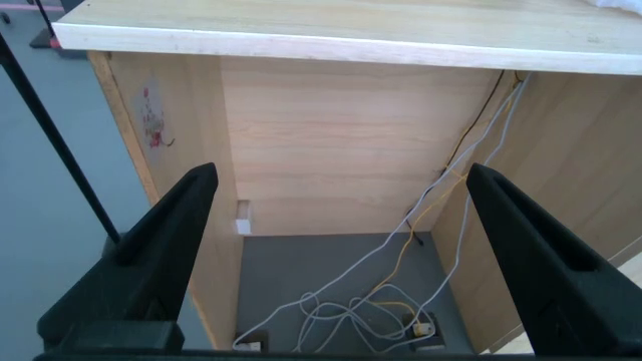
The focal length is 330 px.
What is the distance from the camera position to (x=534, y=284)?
0.303 feet

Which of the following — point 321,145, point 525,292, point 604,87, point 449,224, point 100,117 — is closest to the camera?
point 525,292

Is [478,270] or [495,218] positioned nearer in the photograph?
[495,218]

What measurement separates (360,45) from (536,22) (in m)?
0.193

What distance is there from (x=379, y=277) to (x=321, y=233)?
261mm

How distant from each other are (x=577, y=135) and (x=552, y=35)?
0.497 meters

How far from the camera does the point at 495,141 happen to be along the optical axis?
90.3 centimetres

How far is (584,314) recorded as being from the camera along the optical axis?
0.075 meters

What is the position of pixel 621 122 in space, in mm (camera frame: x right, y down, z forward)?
(554, -126, 599)

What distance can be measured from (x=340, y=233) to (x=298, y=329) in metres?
0.376

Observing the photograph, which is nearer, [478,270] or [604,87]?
[604,87]

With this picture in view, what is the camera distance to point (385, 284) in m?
1.130

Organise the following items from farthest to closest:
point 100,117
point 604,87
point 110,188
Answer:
1. point 100,117
2. point 110,188
3. point 604,87

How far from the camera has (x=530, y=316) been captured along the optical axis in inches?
3.72

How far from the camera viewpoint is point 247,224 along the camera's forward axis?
1.022 meters

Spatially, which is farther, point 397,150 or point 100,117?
point 100,117

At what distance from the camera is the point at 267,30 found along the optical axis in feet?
0.855

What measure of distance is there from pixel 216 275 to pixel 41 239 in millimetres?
963

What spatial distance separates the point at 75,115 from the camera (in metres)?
1.646

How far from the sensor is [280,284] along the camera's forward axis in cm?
109.7

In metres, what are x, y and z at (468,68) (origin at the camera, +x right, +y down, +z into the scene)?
(0.366, -0.297, 0.796)

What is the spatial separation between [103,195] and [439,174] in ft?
4.367

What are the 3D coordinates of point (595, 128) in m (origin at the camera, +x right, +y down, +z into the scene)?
(0.545, -0.123, 0.644)
